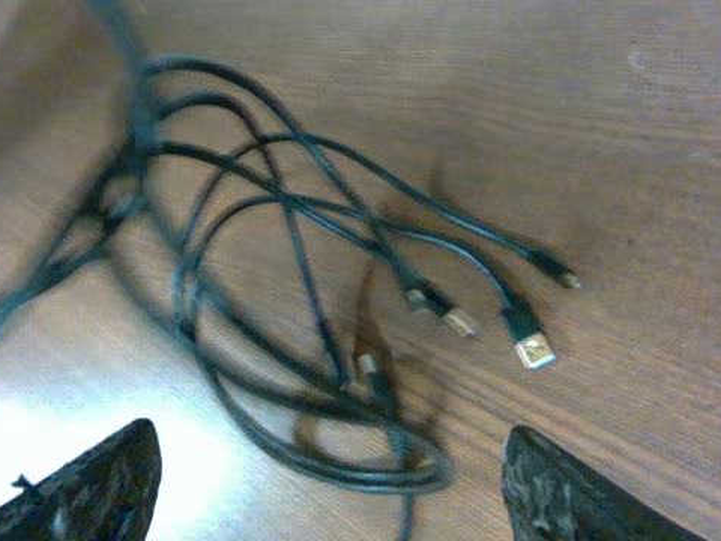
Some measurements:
Measured along the approach axis, the fingertips are short of the small plug at pixel 535,350 by 129mm.
To grasp the small plug at pixel 535,350, the jaws have to slide right.
